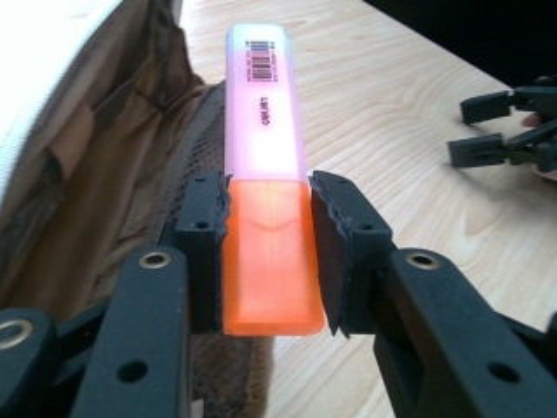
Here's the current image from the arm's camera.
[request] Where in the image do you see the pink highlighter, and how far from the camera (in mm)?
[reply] (267, 131), 125 mm
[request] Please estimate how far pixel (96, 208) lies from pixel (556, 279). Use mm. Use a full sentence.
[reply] As the crow flies, pixel (96, 208) to pixel (556, 279) is 314 mm.
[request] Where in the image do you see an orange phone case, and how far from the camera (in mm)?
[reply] I can't tell, because I don't see any orange phone case.
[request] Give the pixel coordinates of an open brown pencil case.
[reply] (91, 175)
